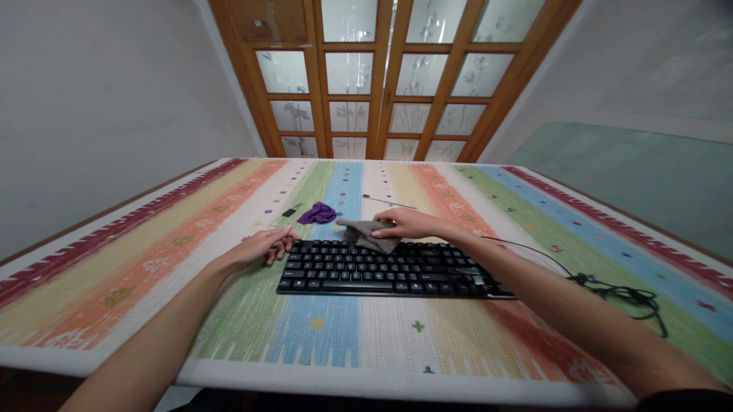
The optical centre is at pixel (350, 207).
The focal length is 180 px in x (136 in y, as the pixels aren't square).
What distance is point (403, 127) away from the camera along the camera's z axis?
6.335ft

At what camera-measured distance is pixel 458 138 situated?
1954 millimetres

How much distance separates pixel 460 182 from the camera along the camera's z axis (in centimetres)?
67.4

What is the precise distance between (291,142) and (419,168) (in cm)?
185.9

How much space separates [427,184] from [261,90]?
6.567 ft

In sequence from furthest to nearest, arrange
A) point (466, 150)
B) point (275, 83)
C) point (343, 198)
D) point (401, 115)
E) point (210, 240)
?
point (466, 150) → point (401, 115) → point (275, 83) → point (343, 198) → point (210, 240)

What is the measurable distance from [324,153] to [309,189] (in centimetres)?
178.6

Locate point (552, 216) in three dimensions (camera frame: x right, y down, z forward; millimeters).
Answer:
(575, 35, 507)

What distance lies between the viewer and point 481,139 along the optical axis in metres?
1.94

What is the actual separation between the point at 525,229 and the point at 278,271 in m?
0.60

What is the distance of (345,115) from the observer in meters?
1.87

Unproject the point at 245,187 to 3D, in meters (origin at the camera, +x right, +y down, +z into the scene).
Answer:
(-0.359, -0.088, 0.607)

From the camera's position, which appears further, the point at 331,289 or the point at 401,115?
the point at 401,115

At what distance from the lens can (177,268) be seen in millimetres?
340

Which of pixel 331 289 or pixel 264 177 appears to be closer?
pixel 331 289

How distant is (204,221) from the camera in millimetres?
453

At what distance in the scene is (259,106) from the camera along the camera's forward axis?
5.885ft

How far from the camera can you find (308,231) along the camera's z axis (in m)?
0.42

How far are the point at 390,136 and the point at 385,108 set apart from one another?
36.5 centimetres

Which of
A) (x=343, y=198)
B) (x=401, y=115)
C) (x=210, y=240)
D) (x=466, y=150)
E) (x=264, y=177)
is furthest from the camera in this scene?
(x=466, y=150)

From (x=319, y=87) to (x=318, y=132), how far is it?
1.635 feet

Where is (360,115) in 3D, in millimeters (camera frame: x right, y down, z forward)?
(97, -1261, 1848)

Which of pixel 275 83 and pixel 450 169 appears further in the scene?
pixel 275 83
